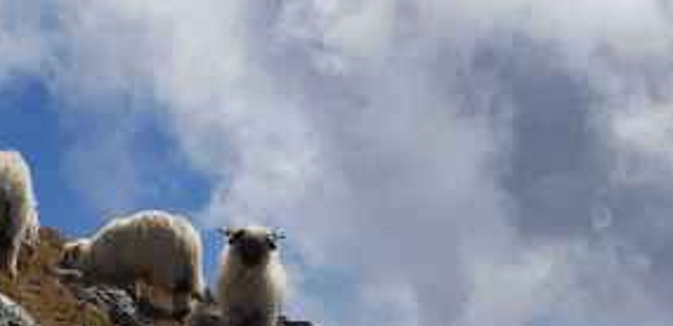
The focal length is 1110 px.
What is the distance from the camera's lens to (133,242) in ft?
89.3

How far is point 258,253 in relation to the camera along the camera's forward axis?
2460 cm

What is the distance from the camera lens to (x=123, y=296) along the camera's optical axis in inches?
990

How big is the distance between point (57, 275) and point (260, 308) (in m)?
5.18

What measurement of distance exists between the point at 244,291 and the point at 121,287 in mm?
4475

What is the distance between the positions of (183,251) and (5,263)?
4610 millimetres

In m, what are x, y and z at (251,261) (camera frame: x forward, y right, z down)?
(24.56, -1.88, 2.17)

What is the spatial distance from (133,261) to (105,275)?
0.89 metres

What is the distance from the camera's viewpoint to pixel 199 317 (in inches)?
977

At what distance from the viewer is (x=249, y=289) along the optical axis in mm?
24400

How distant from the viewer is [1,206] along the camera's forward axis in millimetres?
23432

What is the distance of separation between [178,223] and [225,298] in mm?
3553

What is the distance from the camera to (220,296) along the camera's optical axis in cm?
2461

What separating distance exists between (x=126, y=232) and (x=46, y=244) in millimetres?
5234

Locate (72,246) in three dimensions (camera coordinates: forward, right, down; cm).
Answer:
(2905, -687, 219)

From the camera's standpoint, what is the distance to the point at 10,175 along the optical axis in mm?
23812

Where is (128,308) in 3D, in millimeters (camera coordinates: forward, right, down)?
(24425, -4561, 3193)

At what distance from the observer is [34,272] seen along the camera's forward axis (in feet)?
82.7
